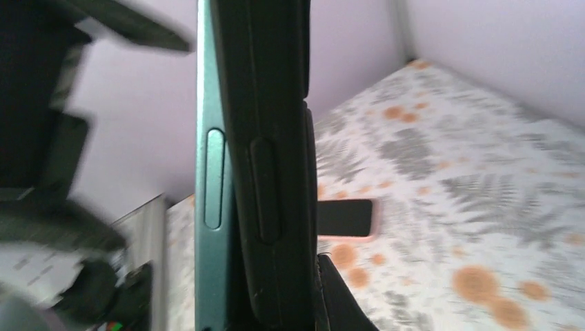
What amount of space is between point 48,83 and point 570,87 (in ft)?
1.901

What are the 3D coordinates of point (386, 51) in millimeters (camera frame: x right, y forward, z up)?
(229, 726, 288)

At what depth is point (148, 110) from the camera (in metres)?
0.639

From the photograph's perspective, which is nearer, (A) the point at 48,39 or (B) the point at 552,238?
(A) the point at 48,39

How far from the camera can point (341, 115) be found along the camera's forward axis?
0.680 meters

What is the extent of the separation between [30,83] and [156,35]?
0.263ft

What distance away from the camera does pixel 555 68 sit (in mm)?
414

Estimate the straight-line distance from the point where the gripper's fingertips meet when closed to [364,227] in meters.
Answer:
0.379

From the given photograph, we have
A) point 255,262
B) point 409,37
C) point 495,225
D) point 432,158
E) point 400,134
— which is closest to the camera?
point 255,262

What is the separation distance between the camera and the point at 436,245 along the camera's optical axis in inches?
15.73

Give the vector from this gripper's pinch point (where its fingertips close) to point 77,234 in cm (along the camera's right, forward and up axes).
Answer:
(-9.5, 3.1, 0.5)

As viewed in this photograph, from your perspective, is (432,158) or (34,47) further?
(432,158)

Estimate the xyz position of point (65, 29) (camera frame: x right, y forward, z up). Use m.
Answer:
(-0.123, 0.158, 0.075)

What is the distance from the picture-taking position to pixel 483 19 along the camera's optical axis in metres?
0.483

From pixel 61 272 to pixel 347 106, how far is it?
23.94 inches

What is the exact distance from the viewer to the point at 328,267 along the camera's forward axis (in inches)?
3.12

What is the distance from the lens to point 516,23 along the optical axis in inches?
17.01

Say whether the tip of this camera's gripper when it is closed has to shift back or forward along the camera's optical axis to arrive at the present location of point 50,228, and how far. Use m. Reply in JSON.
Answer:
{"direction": "forward", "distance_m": 0.029}

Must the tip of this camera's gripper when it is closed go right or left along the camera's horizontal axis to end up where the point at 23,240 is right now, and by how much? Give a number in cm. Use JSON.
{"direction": "left", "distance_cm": 11.2}

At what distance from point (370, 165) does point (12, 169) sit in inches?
19.08

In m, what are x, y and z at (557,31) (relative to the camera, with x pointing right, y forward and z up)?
(0.346, 0.386, 0.180)

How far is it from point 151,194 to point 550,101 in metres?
0.845

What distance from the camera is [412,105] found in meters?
0.602

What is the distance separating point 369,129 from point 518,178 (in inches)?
10.66

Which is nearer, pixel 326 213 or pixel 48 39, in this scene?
pixel 48 39

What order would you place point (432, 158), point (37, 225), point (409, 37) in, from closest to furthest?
point (37, 225) → point (432, 158) → point (409, 37)

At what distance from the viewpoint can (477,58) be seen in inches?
21.50
